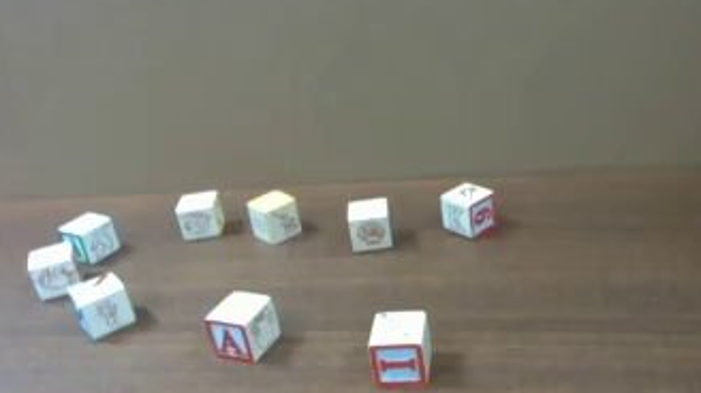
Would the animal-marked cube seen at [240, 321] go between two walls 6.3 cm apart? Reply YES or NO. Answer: YES
